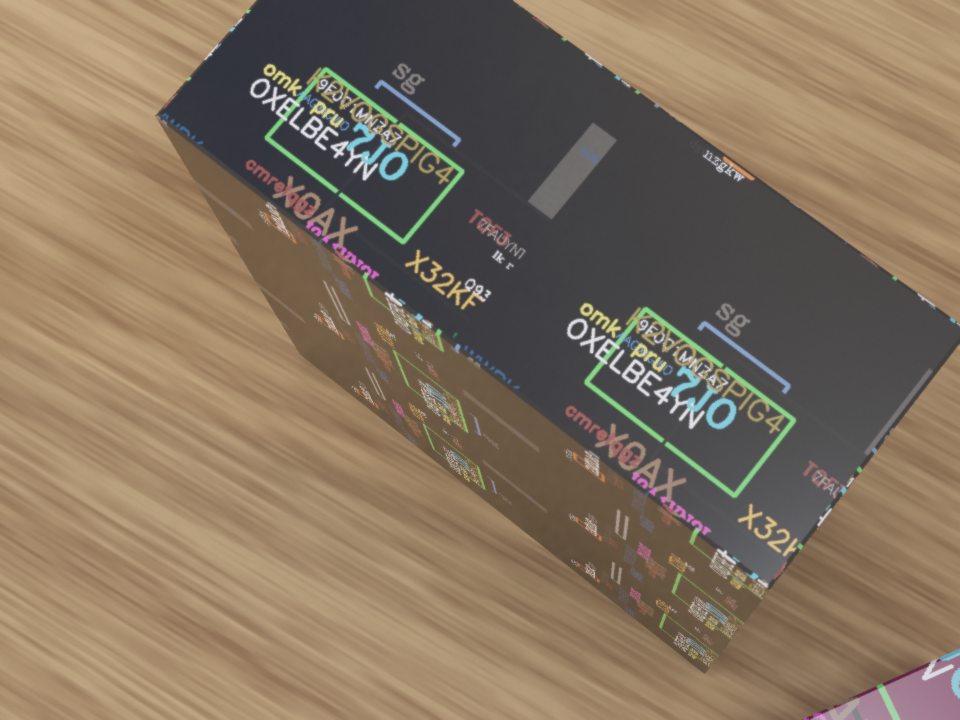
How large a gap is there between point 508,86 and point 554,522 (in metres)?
0.147

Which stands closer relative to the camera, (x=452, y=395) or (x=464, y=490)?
(x=452, y=395)

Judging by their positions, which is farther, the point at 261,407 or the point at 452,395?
the point at 261,407

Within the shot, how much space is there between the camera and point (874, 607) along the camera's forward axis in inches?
21.44

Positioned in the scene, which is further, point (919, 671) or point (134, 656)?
point (134, 656)

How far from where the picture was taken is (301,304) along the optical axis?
1.540 feet

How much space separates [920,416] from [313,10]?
25.3 centimetres

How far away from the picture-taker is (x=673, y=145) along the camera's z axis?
371mm

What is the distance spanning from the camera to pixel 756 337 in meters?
0.361

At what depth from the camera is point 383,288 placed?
1.207 feet

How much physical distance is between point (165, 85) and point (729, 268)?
0.280 meters

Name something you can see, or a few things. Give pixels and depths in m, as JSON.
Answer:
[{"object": "box", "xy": [556, 291], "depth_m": 0.366}]

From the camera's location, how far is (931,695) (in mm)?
448

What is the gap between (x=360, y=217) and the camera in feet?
1.218

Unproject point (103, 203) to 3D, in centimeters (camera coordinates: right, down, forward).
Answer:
(-11.5, -4.8, 58.6)

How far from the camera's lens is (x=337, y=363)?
52.3cm

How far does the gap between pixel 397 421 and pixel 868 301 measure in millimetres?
206

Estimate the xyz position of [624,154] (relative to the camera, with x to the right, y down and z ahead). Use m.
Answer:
(0.028, -0.040, 0.371)
